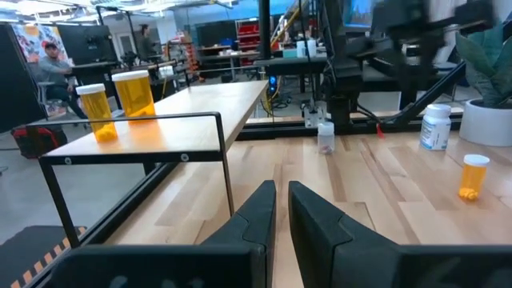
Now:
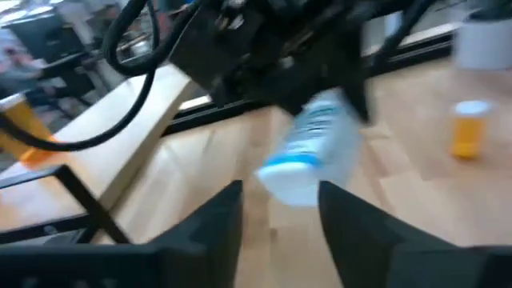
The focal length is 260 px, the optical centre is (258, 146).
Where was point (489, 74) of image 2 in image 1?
[489, 148]
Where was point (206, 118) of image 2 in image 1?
[243, 135]
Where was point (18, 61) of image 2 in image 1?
[53, 55]
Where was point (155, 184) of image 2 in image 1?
[196, 176]
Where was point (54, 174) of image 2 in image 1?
[214, 115]
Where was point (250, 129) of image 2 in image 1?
[284, 151]
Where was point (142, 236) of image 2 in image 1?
[188, 211]
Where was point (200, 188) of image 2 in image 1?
[240, 185]
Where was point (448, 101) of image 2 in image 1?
[456, 161]
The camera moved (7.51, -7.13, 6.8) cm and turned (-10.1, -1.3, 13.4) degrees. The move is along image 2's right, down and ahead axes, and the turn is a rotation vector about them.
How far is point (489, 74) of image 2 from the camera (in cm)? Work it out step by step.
Match in image 1: (489, 148)
Lens distortion: small
Without the rotation = (489, 148) rotated by (10.1, 1.3, -13.4) degrees = (496, 44)
Parallax in y = 44 - 74 = -30 px
Pixels from centre = 44 - 146 = -102 px
Depth = (focal length · move down - pixels from centre · move ahead) / parallax = (260 · (-7.13) - (-102) · 6.8) / (-30) = (-1853.8 - (-693.6)) / (-30) = -1160.2 / (-30) = 38.7 cm
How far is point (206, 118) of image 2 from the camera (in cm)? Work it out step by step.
Match in image 1: (243, 135)
Lens distortion: small
Without the rotation = (243, 135) rotated by (10.1, 1.3, -13.4) degrees = (241, 92)
Parallax in x = 241 - 206 = 35 px
Pixels from centre = 241 - 258 = -17 px
Depth = (focal length · move right - pixels from centre · move ahead) / parallax = (260 · 7.51 - (-17) · 6.8) / 35 = (1952.6 - (-115.6)) / 35 = 2068.2 / 35 = 59.1 cm
